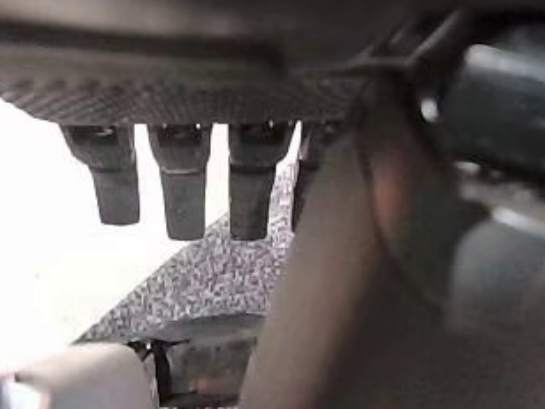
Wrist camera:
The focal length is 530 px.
Input: What's the camera depth reading for pixel column 80, row 408? Use a full sentence.
Output: In camera coordinates, pixel column 80, row 408 has a depth of 0.122 m.
Input: What distance separates pixel column 248, row 192 from the camera? Use a full sentence.
Output: Pixel column 248, row 192 lies at roughly 0.169 m from the camera.
Input: what depth is pixel column 522, row 188 at
Use a full sentence.
Output: From where the picture was taken, pixel column 522, row 188 is about 0.058 m away.
Input: So how far away from us is pixel column 330, row 310 in this picture? Use a full sentence.
Output: The estimated depth of pixel column 330, row 310 from the camera is 0.064 m.
